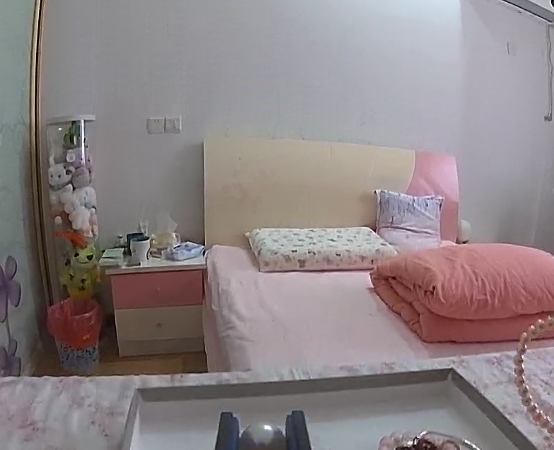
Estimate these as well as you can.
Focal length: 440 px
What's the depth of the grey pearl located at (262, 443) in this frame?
The camera is 0.4 feet from the grey pearl located at (262, 443).
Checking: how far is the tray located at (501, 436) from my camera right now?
About 1.1 feet.
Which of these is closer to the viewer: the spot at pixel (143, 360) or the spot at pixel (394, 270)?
The spot at pixel (394, 270).
